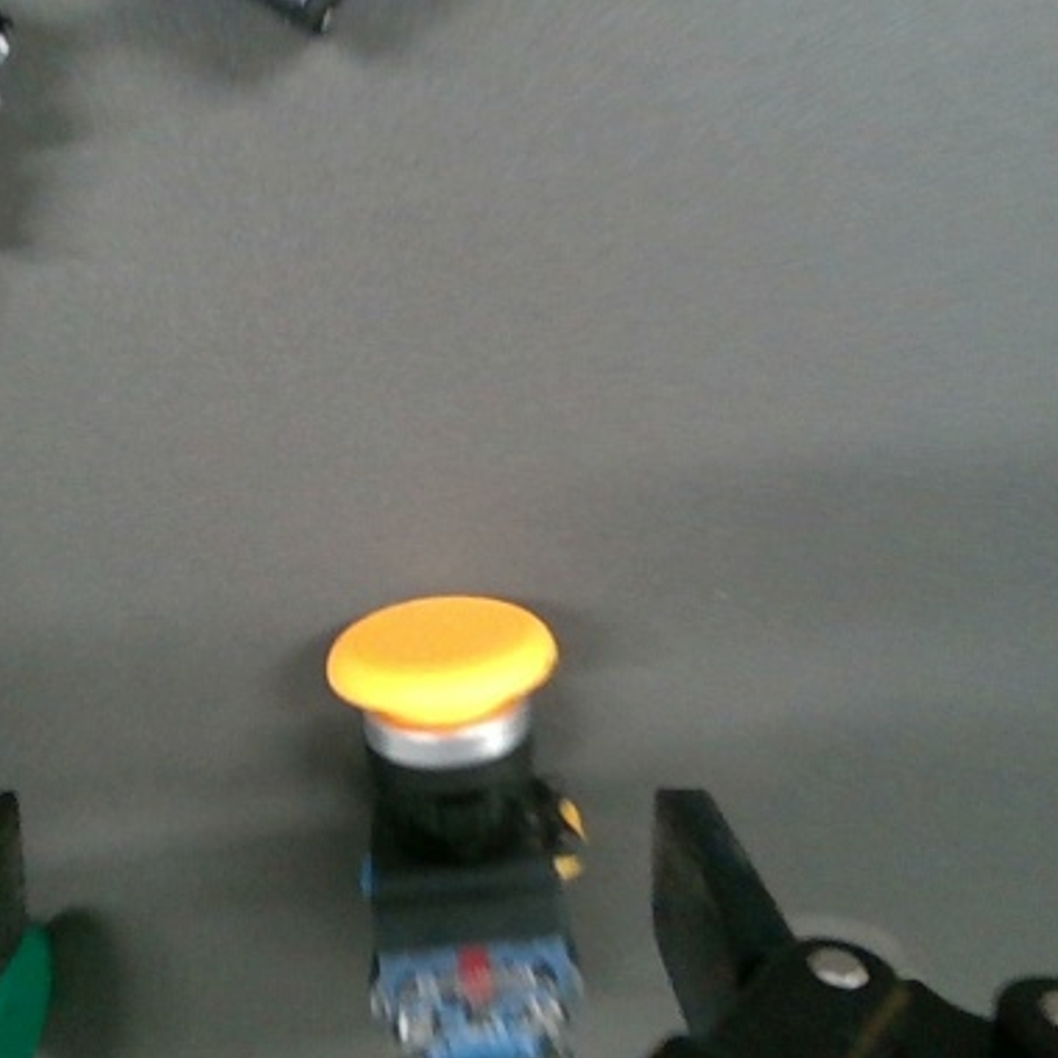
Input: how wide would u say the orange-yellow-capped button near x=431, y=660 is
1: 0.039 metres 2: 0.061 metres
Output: 1
